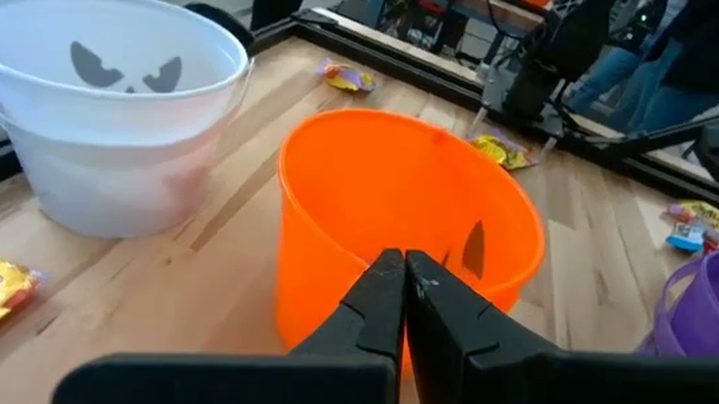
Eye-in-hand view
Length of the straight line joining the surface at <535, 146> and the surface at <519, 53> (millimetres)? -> 136 mm.
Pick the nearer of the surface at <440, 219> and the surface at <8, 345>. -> The surface at <8, 345>.
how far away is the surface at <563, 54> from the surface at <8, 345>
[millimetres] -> 604 mm.
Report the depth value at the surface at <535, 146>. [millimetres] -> 597 mm.
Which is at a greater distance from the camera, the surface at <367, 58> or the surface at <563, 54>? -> The surface at <367, 58>.
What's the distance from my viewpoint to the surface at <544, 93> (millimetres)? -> 595 mm.
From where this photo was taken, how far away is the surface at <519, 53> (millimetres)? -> 605 mm.
